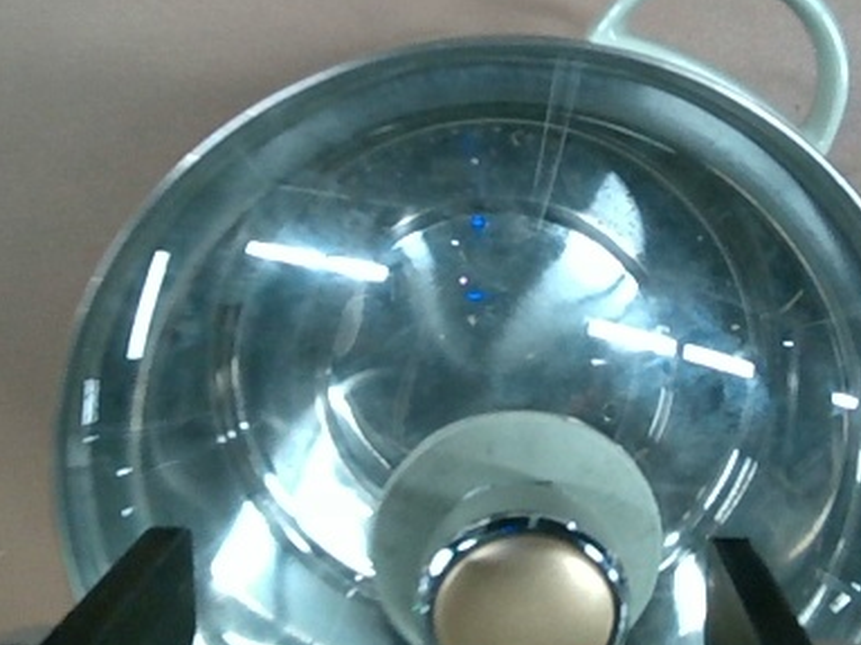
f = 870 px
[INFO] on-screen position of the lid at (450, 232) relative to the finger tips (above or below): above
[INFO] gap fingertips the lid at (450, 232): 176mm
